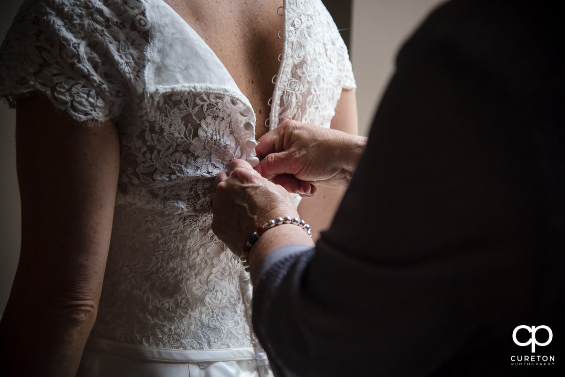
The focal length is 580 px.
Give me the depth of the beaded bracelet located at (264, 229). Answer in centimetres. 54.1 cm.
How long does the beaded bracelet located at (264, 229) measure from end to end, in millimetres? 65 mm.
